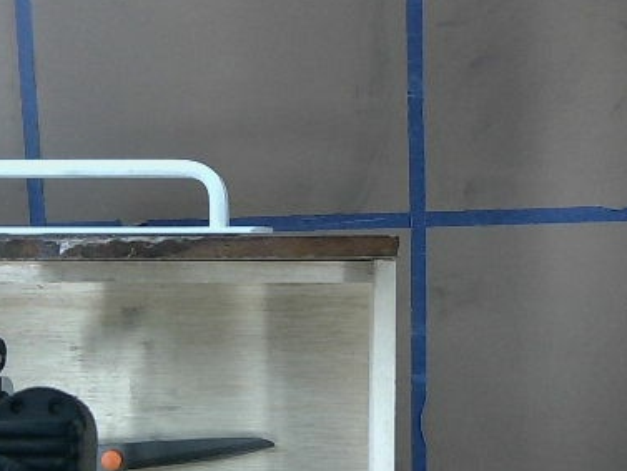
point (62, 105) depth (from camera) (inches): 19.5
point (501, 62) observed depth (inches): 19.0
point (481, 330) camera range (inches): 19.6
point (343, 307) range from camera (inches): 15.2
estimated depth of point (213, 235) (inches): 12.6
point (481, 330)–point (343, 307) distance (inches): 5.9
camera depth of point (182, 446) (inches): 15.2
